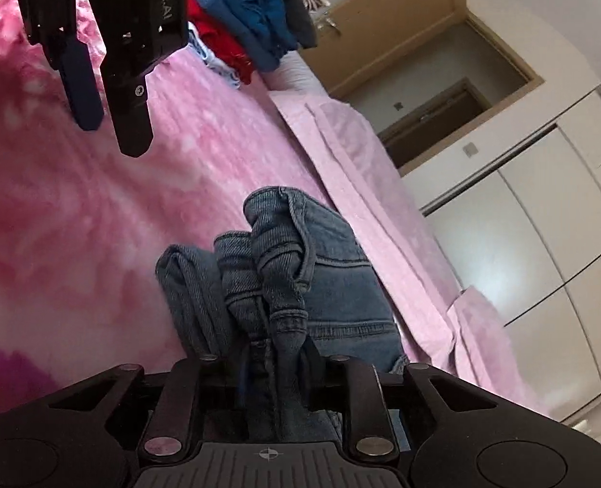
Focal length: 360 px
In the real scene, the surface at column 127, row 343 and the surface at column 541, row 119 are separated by 268.6 cm, point to point.
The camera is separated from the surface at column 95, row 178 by 15.8 cm.
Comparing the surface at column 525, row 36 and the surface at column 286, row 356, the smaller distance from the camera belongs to the surface at column 286, row 356.
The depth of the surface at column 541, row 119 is 196.9 cm.
